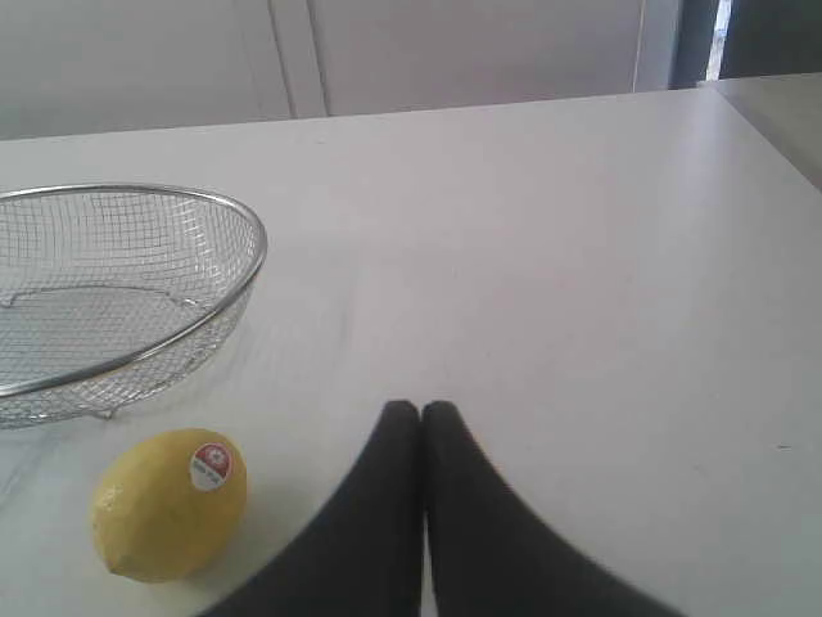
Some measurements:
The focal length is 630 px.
**Question:** Let's figure out how wide the lemon at pixel (171, 503) is. (in mm)
**Answer:** 60

**Question:** The lemon at pixel (171, 503) — depth (mm)?
**Answer:** 247

**Question:** The basket at pixel (253, 251) to the lemon at pixel (171, 503), how far (mm)?
**Answer:** 161

